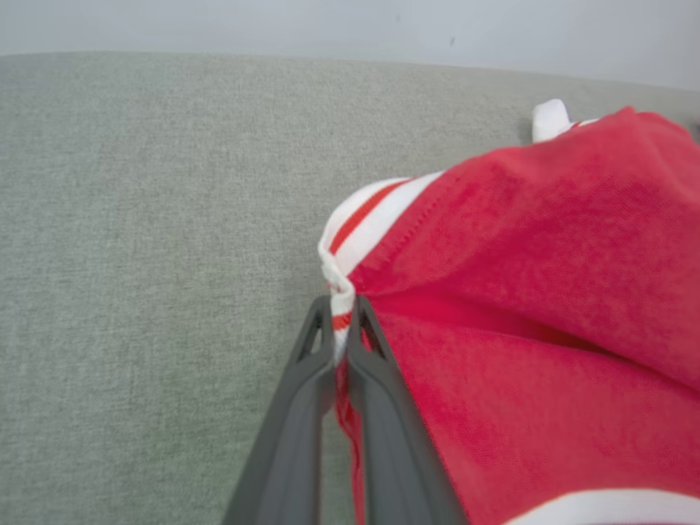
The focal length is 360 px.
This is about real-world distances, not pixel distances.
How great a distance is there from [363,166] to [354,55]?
0.410 metres

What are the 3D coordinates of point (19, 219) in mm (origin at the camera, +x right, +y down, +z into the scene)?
(-141, -18, 143)

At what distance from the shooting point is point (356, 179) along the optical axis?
180 mm

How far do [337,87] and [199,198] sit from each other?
127mm

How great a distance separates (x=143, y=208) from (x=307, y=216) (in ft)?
0.235

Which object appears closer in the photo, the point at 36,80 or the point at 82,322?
the point at 82,322

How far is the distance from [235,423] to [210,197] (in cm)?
9.7

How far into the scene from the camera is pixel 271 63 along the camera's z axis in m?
0.245

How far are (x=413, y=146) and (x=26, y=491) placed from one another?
21.2 centimetres

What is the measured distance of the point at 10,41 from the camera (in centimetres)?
39.8

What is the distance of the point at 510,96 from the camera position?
259 mm

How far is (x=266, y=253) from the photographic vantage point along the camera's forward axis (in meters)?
0.148

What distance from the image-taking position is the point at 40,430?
107mm

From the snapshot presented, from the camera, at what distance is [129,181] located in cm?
16.0

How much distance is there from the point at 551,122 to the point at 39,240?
26.8cm

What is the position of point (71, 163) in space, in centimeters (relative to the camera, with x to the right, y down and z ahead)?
(-13.3, -4.7, 16.2)

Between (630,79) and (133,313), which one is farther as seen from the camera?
(630,79)

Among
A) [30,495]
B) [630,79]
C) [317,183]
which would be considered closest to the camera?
[30,495]

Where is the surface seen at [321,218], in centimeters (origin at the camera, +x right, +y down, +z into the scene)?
(-1.3, -2.0, 16.2)

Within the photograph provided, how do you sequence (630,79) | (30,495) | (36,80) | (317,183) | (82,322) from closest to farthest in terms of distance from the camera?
(30,495) → (82,322) → (317,183) → (36,80) → (630,79)

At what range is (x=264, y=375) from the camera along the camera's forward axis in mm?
123

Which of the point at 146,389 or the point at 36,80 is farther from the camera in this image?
the point at 36,80

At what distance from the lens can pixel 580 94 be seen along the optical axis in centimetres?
28.6
